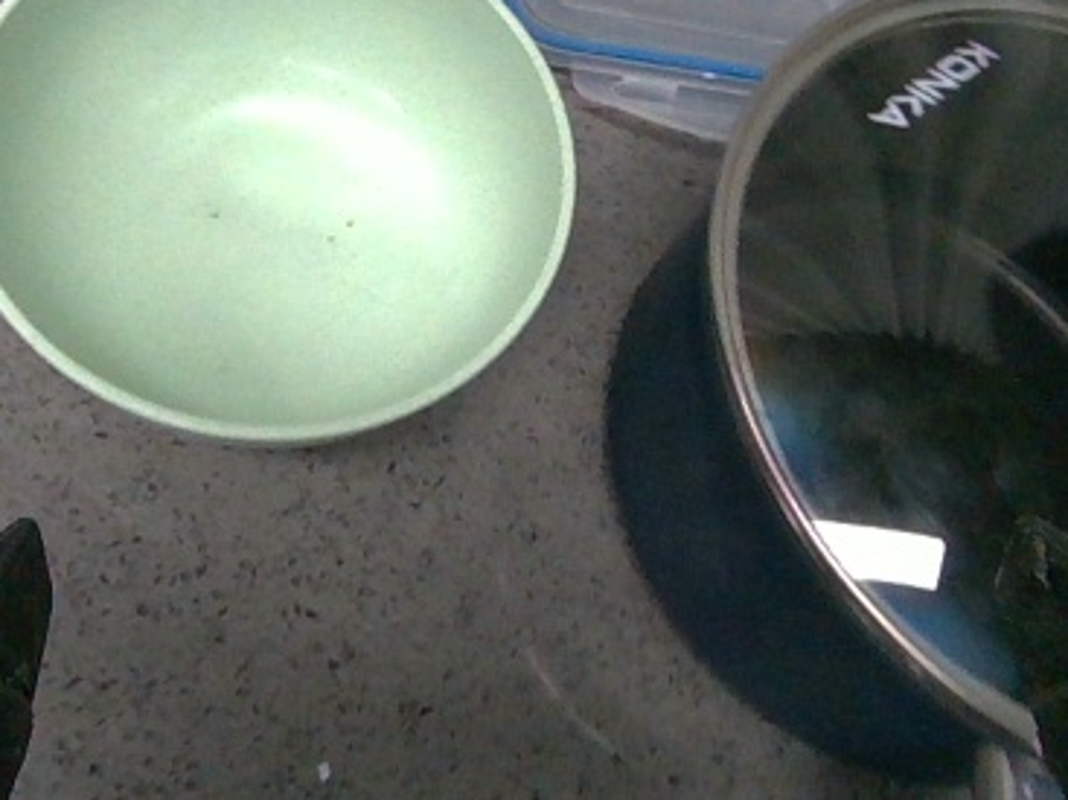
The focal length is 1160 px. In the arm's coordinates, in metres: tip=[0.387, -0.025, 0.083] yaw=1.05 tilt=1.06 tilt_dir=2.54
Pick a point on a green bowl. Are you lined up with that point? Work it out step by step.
Green bowl: at (260, 146)
Spot straight below the gripper: (320, 798)
Gap right in the picture ≈ -0.024 m
Gap up in the picture ≈ 0.153 m
Picture right, in the arm's axes = (cos(yaw), sin(yaw)) = (cos(1.05), sin(1.05)) = (0.498, 0.867)
Picture up, in the arm's axes = (-sin(yaw), cos(yaw)) = (-0.867, 0.498)
Move = gap right × picture right + gap up × picture up = -0.024 × (0.498, 0.867) + 0.153 × (-0.867, 0.498) = (-0.145, 0.055) m
Goal = tip + move = (0.387, -0.025) + (-0.145, 0.055) = (0.242, 0.030) m
Length of the move = √((-0.145)² + 0.055²) = 0.155 m
Lined up (within 0.02 m)? 0.155 ≥ 0.02, so no
